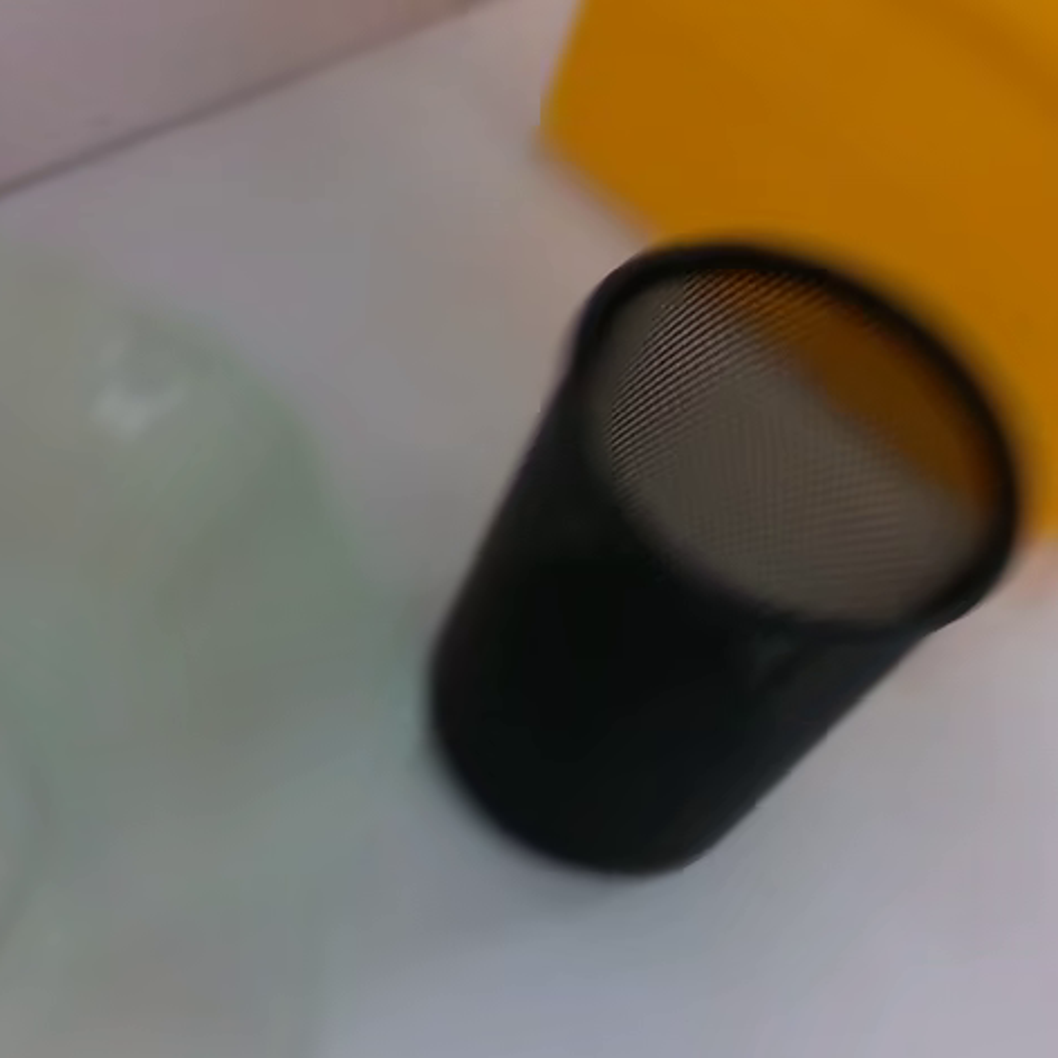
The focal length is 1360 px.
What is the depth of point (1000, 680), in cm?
34.3
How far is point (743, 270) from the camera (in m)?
0.26
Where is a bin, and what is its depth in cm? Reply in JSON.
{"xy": [848, 187], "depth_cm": 35.0}
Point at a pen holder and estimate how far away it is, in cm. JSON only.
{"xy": [736, 590], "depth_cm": 21.0}
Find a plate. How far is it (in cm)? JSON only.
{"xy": [16, 543], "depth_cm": 30.2}
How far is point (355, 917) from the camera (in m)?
0.28
